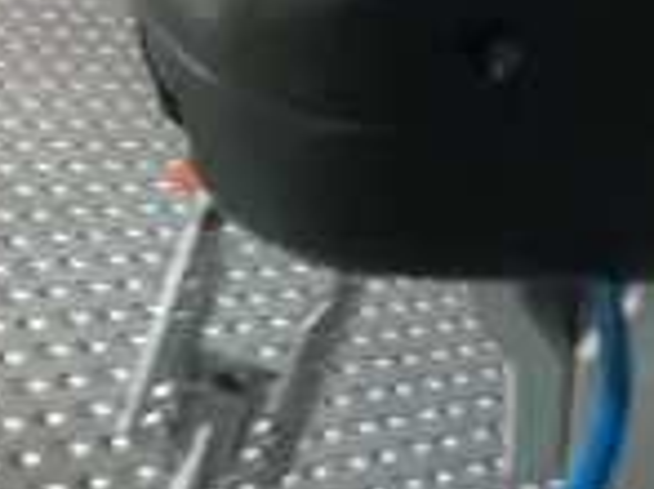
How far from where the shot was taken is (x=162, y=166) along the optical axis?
555 millimetres

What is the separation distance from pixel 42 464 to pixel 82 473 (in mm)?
11

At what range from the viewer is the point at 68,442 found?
1.327ft

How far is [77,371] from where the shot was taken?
0.432m

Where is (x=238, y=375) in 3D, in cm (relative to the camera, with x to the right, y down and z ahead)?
(-1.7, 2.5, 25.4)

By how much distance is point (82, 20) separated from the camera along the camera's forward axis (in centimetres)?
63.9

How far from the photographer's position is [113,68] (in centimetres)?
61.1

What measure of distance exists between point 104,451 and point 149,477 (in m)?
0.015

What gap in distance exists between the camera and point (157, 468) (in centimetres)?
40.7

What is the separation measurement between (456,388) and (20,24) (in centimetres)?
26.2

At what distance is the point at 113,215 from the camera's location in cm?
51.4

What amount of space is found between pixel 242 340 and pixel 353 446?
0.189ft

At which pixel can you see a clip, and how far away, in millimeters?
(224, 388), 252 millimeters

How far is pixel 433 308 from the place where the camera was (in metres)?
0.531

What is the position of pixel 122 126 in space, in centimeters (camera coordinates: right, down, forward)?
(-8.3, -4.7, 57.1)
